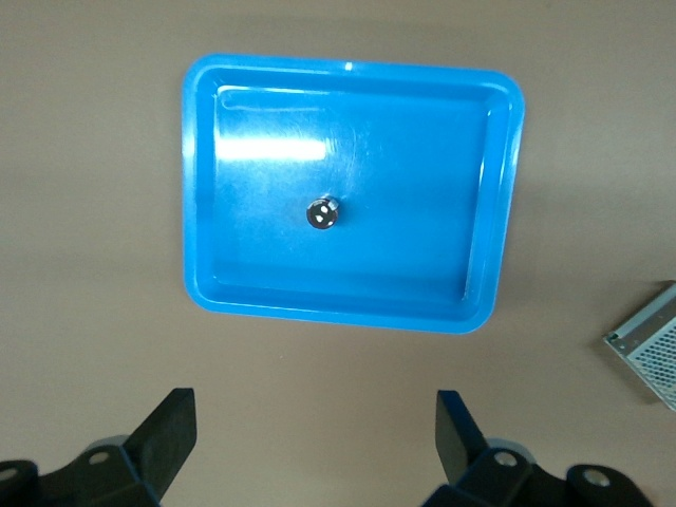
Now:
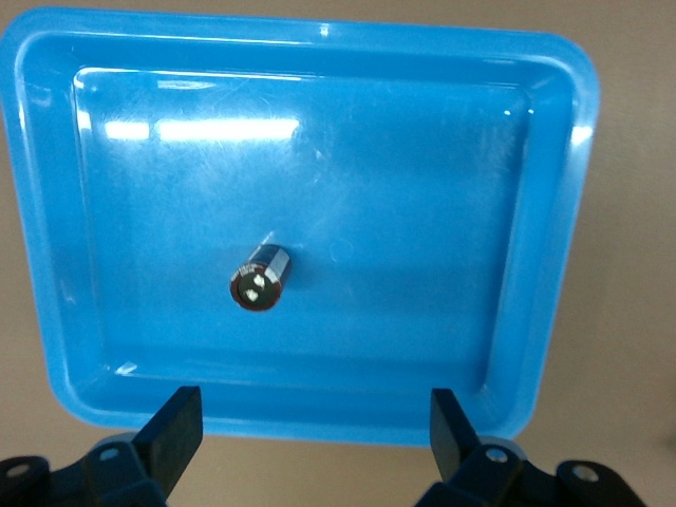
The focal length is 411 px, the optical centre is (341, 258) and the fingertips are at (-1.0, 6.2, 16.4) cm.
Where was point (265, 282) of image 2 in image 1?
[327, 210]
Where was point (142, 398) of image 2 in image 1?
[237, 296]
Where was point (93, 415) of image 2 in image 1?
[206, 303]
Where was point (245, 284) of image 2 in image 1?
[316, 211]
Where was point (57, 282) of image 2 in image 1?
[197, 214]
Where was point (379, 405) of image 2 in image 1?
[395, 304]
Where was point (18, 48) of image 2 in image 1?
[196, 74]
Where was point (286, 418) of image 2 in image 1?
[332, 308]
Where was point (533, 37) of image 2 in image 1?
[485, 73]
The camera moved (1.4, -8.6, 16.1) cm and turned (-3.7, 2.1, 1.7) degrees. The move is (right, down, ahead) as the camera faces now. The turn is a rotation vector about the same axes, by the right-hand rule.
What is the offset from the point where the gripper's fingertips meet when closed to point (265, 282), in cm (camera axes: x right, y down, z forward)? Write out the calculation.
Match in image 1: (327, 210)
Lens distortion: small
Without the rotation = (327, 210) rotated by (3.7, -2.1, -1.7) degrees = (310, 183)
Parallax in y = 183 - 282 = -99 px
Pixels from centre = 183 - 258 = -75 px
Depth = (focal length * move down - pixels from centre * move ahead) / parallax = (411 * (-8.6) - (-75) * 16.1) / (-99) = (-3534.6 - (-1207.5)) / (-99) = -2327.1 / (-99) = 23.5 cm
Right of the camera = (x - centre x) * depth / focal length = (265 - 341) * 23.5 / 411 = -4.3 cm
Down from the camera = (y - centre y) * depth / focal length = (282 - 258) * 23.5 / 411 = 1.4 cm
Offset = (right, down, depth) - fingertips = (-4.3, 1.4, 23.5) - (-1.0, 6.2, 16.4) = (-3.3, -4.8, 7.1) cm
Would closing now pinch that exact spot? no
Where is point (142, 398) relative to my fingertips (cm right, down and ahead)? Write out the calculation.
Match in image 1: (237, 296)
Lens distortion: small
Without the rotation = (237, 296) rotated by (3.7, -2.1, -1.7) degrees = (222, 273)
Parallax in y = 273 - 398 = -125 px
Pixels from centre = 273 - 258 = 15 px
Depth = (focal length * move down - pixels from centre * move ahead) / parallax = (411 * (-8.6) - 15 * 16.1) / (-125) = (-3534.6 - 241.5) / (-125) = -3776.1 / (-125) = 30.2 cm
Right of the camera: about -14.8 cm
Down from the camera: about 10.5 cm
Offset = (right, down, depth) - fingertips = (-14.8, 10.5, 30.2) - (-1.0, 6.2, 16.4) = (-13.8, 4.3, 13.8) cm
Would closing now pinch that exact spot? no
